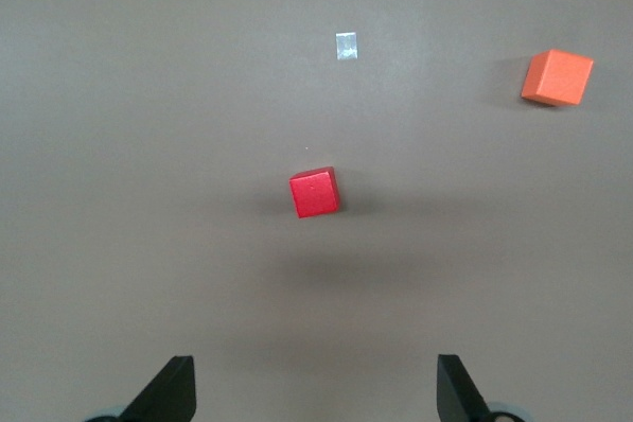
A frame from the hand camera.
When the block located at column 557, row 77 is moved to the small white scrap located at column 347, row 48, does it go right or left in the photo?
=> left
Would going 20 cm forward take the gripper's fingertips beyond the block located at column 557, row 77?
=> no
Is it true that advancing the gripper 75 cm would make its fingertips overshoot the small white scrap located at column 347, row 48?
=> yes
